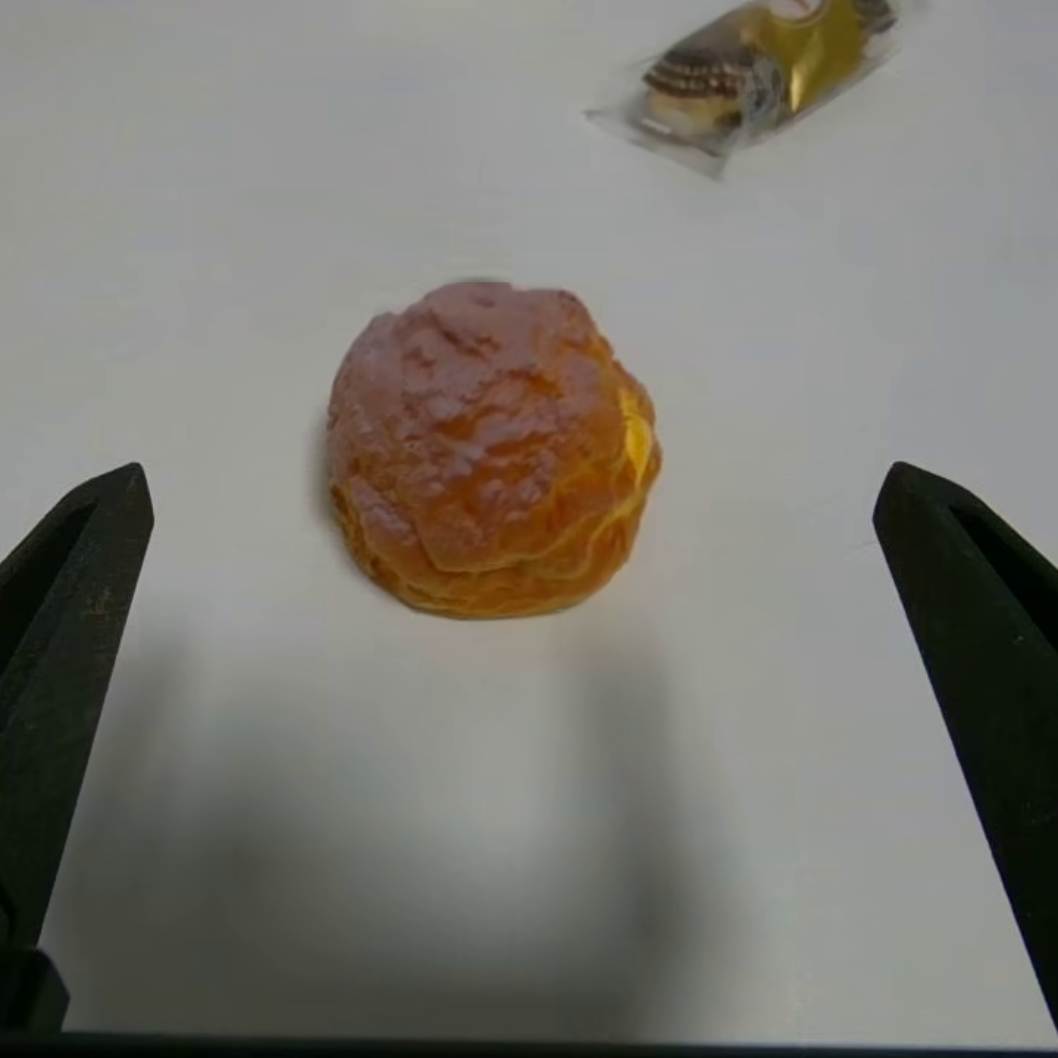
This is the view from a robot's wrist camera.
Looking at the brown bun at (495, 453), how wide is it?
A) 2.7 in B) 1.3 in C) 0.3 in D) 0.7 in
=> A
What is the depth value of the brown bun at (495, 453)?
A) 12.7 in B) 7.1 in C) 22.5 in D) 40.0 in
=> B
